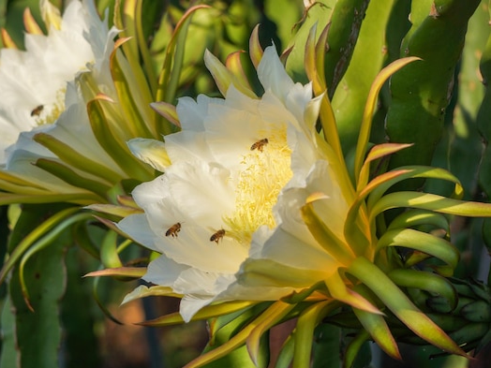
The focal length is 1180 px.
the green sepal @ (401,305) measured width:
0.6 in
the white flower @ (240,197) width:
8.1 in
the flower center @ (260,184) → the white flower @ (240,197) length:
0.8 in
